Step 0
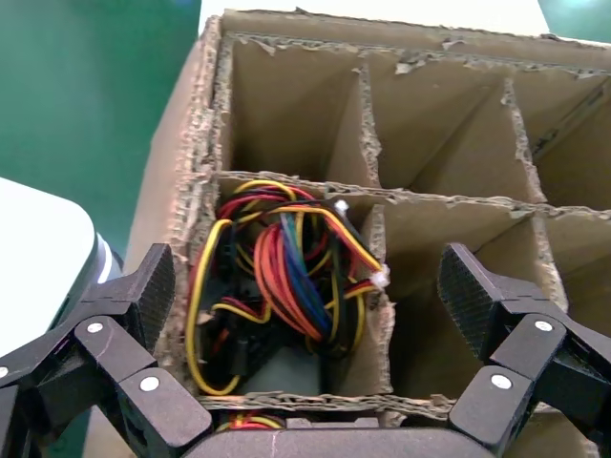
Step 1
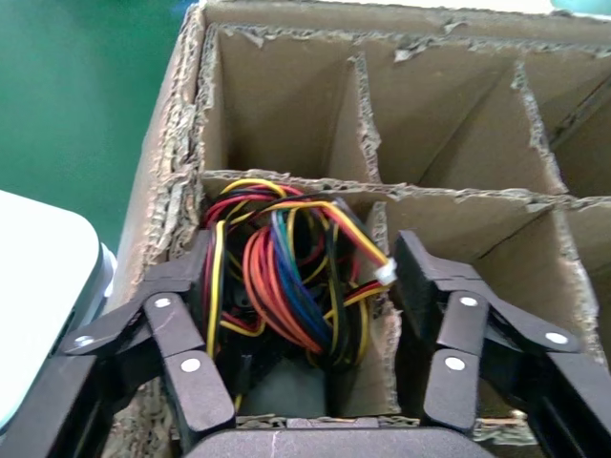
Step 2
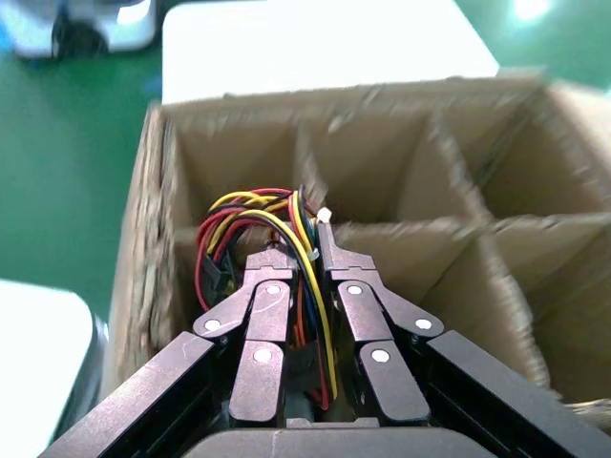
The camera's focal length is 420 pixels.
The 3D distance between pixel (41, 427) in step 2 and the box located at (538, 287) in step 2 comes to 74.0 cm.
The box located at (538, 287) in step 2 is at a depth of 28.2 cm.
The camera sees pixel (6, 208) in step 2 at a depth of 120.0 cm.
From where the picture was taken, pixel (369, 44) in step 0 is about 24.2 cm away.
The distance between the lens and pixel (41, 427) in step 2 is 64.0 cm.
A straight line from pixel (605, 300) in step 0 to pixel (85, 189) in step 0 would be 114.4 cm long.
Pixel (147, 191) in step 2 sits 21.1 cm from the camera.
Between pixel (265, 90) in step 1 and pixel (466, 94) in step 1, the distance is 12.1 cm.
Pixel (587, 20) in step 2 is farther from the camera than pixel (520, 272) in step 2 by 156.9 cm.
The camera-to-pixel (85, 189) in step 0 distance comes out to 108.8 cm.
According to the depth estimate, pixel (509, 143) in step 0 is 24.3 cm from the camera.
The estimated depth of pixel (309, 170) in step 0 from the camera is 33.1 cm.
